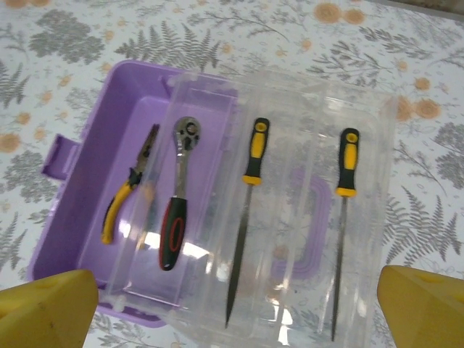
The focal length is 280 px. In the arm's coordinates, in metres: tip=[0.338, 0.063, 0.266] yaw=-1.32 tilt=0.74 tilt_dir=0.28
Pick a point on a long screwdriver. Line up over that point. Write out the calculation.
Long screwdriver: pixel (258, 141)
Going straight down, the gripper lands at: (241, 270)
Error right in the picture ≈ 0.017 m
Error up in the picture ≈ 0.105 m
Picture right, in the arm's axes = (cos(yaw), sin(yaw)) = (cos(-1.32), sin(-1.32)) = (0.248, -0.969)
Picture up, in the arm's axes = (-sin(yaw), cos(yaw)) = (0.969, 0.248)
Move = error right × picture right + error up × picture up = 0.017 × (0.248, -0.969) + 0.105 × (0.969, 0.248) = (0.106, 0.010) m
Target = tip + move = (0.338, 0.063) + (0.106, 0.010) = (0.444, 0.073) m
Distance to move = √(0.106² + 0.010²) = 0.106 m
Lined up already (within 0.02 m)? 0.106 ≥ 0.02, so no
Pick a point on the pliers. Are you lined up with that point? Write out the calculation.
Pliers: pixel (135, 172)
Going straight down, the gripper lands at: (241, 270)
Error right in the picture ≈ -0.131 m
Error up in the picture ≈ 0.117 m
Picture right, in the arm's axes = (cos(yaw), sin(yaw)) = (cos(-1.32), sin(-1.32)) = (0.248, -0.969)
Picture up, in the arm's axes = (-sin(yaw), cos(yaw)) = (0.969, 0.248)
Move = error right × picture right + error up × picture up = -0.131 × (0.248, -0.969) + 0.117 × (0.969, 0.248) = (0.081, 0.156) m
Target = tip + move = (0.338, 0.063) + (0.081, 0.156) = (0.419, 0.219) m
Distance to move = √(0.081² + 0.156²) = 0.176 m
Lined up (within 0.02 m)? 0.176 ≥ 0.02, so no
